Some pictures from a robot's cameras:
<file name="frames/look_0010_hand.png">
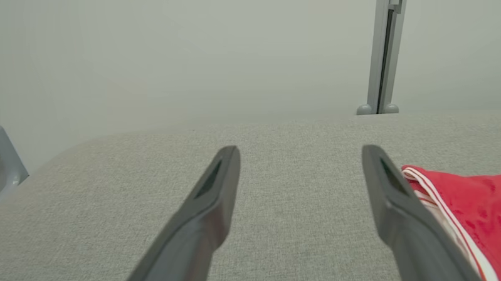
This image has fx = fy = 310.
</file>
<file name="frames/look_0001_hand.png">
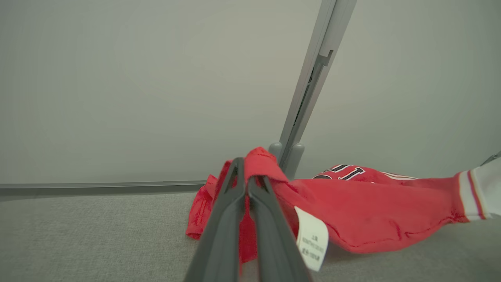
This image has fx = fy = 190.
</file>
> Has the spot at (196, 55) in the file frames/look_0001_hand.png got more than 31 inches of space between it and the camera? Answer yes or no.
no
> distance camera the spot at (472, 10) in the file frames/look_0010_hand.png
The depth is 24.6 inches.
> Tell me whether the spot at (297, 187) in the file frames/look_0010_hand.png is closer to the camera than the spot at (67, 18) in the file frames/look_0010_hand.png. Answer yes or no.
yes
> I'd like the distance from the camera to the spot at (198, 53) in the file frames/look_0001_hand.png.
Around 13.0 inches.
